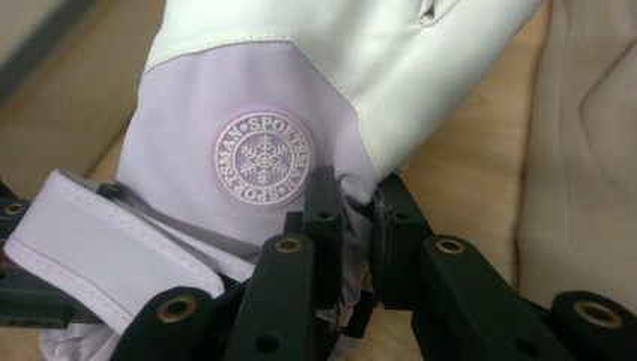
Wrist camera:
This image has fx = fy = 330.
is the round snowflake badge thinner than 4cm across
(A) Yes
(B) No

(A)

What's the distance from my viewpoint to the round snowflake badge?
(A) 9.3cm
(B) 4.4cm
(C) 2.1cm

(A)

